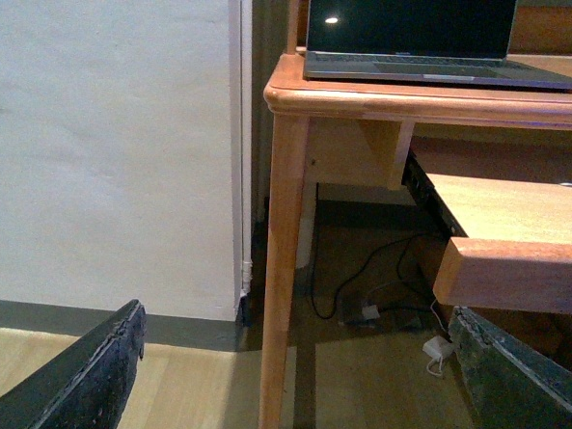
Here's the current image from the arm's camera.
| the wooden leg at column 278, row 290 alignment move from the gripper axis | right: 0.013 m and down: 0.261 m |
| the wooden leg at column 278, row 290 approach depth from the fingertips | 0.346 m |
